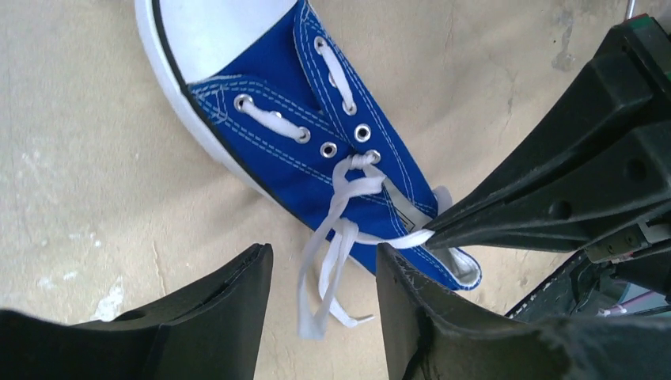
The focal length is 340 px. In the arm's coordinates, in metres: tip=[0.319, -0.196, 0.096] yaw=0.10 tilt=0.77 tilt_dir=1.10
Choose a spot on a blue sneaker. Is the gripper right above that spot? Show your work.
Blue sneaker: pixel (278, 110)
Spot straight below the gripper: (266, 207)
Gap right in the picture ≈ -0.004 m
Gap up in the picture ≈ 0.060 m
Picture right, in the arm's axes = (cos(yaw), sin(yaw)) = (cos(0.10), sin(0.10)) = (0.995, 0.100)
Picture up, in the arm's axes = (-sin(yaw), cos(yaw)) = (-0.100, 0.995)
Move = gap right × picture right + gap up × picture up = -0.004 × (0.995, 0.100) + 0.060 × (-0.100, 0.995) = (-0.010, 0.059) m
Target = tip + move = (0.319, -0.196) + (-0.010, 0.059) = (0.309, -0.137) m
Length of the move = √((-0.010)² + 0.059²) = 0.060 m
Lined up (within 0.02 m)? 0.060 ≥ 0.02, so no
